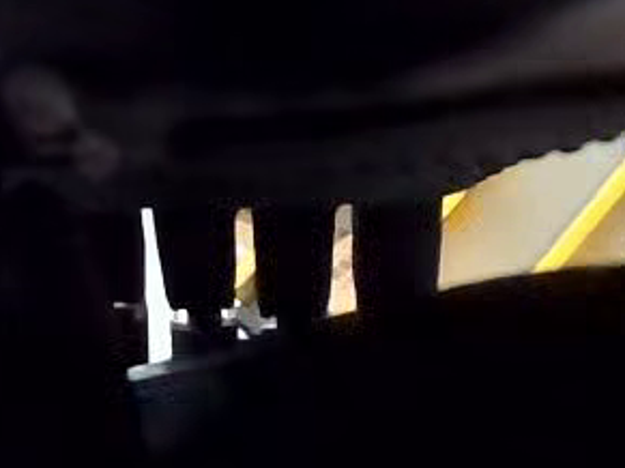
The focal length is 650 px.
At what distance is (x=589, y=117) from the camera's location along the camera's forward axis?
2.75 inches

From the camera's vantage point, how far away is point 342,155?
0.065 metres

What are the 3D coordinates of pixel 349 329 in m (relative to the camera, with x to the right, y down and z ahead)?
(0.005, 0.014, 0.092)

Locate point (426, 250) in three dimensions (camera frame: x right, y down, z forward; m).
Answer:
(0.018, 0.003, 0.109)

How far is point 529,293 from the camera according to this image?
0.290ft

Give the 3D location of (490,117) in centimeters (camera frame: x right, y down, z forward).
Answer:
(1.6, -1.0, 6.6)

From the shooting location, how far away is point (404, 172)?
71 millimetres

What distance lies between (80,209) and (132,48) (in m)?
0.016

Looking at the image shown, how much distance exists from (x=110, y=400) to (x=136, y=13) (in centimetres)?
3.6

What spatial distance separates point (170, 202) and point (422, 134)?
2.5 cm

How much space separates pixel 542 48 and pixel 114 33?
1.44 inches

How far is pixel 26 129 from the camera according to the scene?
54mm

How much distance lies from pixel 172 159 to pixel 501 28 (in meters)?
0.030

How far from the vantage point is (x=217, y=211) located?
0.325 ft

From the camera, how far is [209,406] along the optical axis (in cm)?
8.8

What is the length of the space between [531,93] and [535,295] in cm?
3.1

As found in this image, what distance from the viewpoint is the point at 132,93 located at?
0.054m

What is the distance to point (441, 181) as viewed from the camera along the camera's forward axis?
0.074 meters
